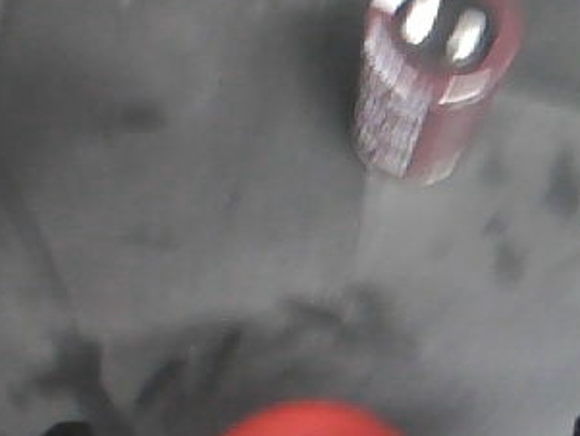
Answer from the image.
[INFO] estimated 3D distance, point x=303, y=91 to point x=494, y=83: 2.5 in
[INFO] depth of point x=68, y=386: 8.6 in
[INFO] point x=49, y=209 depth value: 9.1 in
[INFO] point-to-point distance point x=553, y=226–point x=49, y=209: 4.8 in
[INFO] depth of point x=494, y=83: 7.4 in
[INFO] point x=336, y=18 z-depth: 9.7 in
